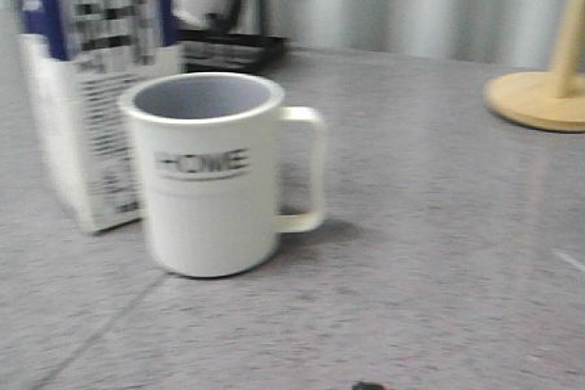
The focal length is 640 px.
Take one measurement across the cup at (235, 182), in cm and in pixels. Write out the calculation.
Real size ≈ 11.4 cm
Edge pixels: (214, 72), (252, 266)
Size in pixels = sqrt((252 - 214)^2 + (266 - 72)^2) = 198 px
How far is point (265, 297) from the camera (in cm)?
36.1
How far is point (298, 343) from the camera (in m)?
0.33
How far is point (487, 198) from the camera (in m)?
0.46
